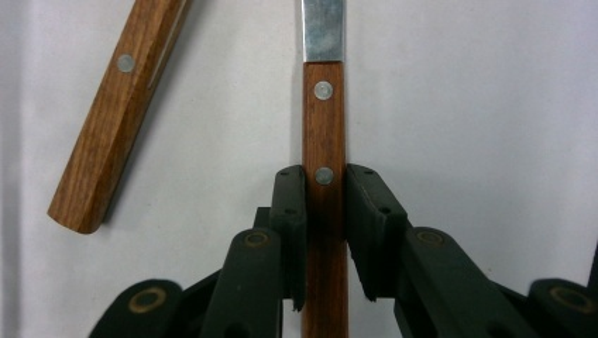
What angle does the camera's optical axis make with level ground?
approx. 84°

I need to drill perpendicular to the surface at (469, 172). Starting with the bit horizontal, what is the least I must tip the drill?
approx. 90°

